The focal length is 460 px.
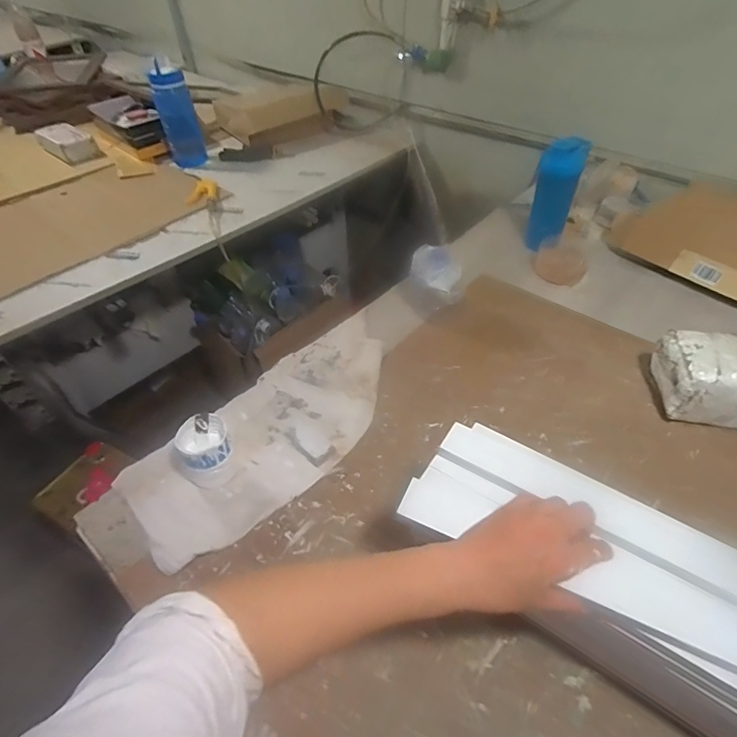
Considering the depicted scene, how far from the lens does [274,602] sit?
342 millimetres

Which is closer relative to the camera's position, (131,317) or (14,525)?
(131,317)

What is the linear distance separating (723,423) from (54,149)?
6.175ft

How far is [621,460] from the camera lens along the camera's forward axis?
655mm

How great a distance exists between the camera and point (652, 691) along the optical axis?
0.455 meters

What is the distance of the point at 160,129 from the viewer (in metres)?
1.491

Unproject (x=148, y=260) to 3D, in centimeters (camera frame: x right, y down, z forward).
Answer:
(-54.0, -26.6, 115.3)

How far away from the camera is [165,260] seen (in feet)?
3.824

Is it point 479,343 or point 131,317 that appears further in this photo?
point 131,317

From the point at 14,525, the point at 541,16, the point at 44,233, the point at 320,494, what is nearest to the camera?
the point at 320,494

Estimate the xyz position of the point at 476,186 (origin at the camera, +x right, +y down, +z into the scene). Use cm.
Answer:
(37.2, -62.9, 157.9)

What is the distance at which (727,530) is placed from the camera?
58.3cm

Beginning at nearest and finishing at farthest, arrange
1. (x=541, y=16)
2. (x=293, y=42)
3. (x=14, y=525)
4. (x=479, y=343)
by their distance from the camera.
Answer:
1. (x=479, y=343)
2. (x=541, y=16)
3. (x=14, y=525)
4. (x=293, y=42)

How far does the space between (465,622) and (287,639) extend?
0.827 ft

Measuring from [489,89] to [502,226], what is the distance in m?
0.560

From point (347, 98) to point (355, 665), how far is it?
1.703 meters

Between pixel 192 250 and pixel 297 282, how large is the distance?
43.2cm

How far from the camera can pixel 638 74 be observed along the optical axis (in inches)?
44.72

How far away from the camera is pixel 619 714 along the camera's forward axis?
449 millimetres

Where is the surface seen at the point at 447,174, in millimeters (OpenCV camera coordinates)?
(274, -671, 1583)

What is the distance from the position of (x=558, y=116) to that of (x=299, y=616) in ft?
4.849

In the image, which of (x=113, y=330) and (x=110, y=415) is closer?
(x=113, y=330)

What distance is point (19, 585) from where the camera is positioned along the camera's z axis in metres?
1.537
